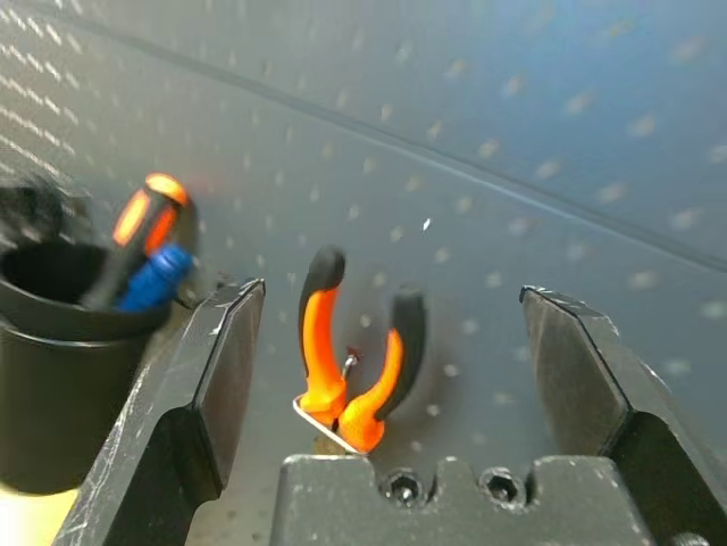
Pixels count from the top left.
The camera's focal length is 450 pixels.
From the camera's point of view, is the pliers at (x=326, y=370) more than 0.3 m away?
no
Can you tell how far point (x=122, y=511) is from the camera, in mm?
64 mm
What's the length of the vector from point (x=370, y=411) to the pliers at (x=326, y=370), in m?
0.029 m
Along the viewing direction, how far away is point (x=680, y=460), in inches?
2.7 in
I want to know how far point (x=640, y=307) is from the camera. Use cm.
16.9 cm
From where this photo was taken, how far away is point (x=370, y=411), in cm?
20.3 cm
